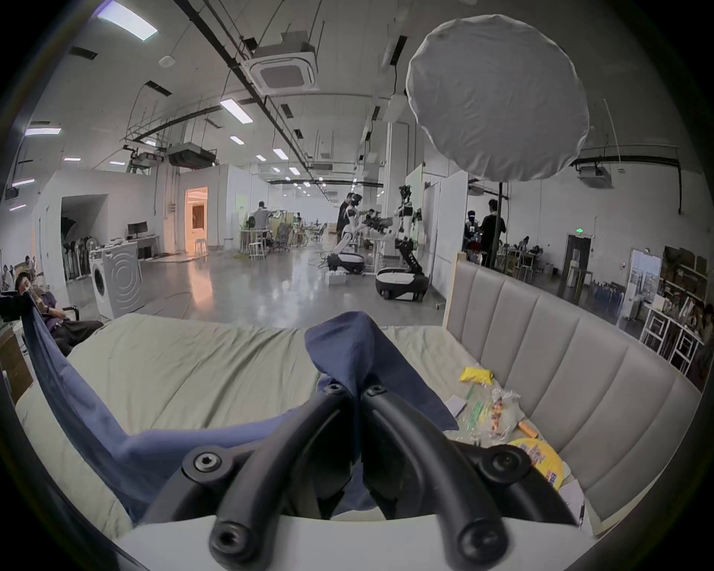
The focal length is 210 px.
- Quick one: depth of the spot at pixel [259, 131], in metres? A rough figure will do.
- 5.23 m
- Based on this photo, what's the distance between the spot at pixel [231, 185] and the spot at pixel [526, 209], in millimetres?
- 10208 mm
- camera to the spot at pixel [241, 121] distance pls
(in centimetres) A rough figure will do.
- 335 cm
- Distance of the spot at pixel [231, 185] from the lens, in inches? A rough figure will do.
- 222 in
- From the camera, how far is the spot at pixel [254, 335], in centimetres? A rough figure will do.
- 86 cm
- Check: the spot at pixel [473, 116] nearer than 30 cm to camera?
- No
